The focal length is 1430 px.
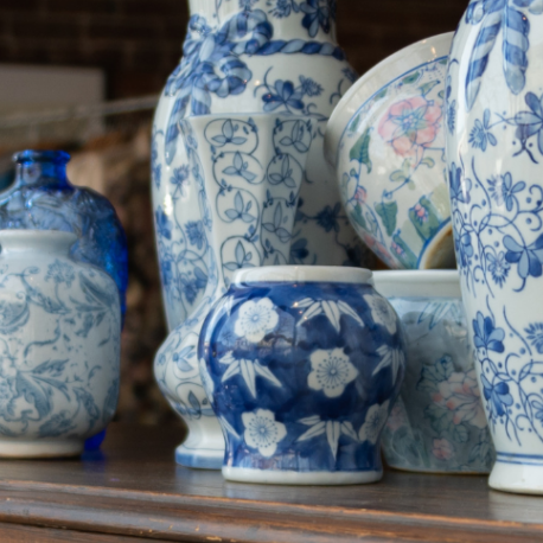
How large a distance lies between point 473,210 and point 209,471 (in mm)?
300

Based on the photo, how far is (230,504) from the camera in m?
0.81

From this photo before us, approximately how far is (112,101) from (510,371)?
356 cm

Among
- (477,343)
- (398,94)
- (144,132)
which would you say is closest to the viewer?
(477,343)

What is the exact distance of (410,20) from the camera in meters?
4.44

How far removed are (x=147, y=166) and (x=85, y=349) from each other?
7.88 ft

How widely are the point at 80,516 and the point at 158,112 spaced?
18.4 inches

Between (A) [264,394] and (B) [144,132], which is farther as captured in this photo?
(B) [144,132]

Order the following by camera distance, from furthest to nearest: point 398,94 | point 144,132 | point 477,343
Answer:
point 144,132, point 398,94, point 477,343

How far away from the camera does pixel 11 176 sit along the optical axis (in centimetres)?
376

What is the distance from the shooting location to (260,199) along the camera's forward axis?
107 centimetres

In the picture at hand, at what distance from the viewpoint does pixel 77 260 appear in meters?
1.25

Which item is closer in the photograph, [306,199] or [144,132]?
[306,199]

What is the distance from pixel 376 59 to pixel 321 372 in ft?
11.7

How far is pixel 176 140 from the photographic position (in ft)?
3.87

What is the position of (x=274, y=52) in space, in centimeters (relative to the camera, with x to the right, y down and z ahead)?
(0, -18, 117)

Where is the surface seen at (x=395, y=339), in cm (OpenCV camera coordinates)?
(8, 4, 93)

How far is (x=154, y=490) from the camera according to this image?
0.90 metres

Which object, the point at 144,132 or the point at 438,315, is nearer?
the point at 438,315

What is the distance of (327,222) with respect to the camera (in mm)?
1147

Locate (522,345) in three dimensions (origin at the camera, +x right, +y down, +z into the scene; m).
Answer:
(0.15, 0.04, 0.85)

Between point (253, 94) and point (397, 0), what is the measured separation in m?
3.36

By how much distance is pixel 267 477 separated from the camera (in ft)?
3.00
